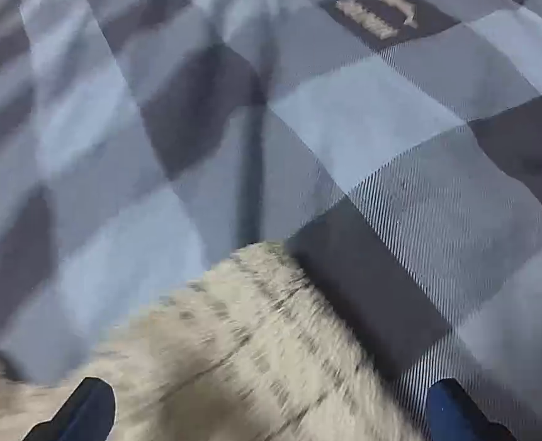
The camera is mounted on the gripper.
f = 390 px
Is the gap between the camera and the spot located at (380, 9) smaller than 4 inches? no
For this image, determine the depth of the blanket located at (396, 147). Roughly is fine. roughly 8 inches
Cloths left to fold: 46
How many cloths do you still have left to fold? There are 46 cloths left to fold.
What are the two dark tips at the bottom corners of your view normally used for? They are normally used for gripping and holding objects.
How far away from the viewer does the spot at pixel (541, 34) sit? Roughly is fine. roughly 9 inches
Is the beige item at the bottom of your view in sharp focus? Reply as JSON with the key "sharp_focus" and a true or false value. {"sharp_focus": false}
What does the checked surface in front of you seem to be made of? It seems to be made of woven fabric.
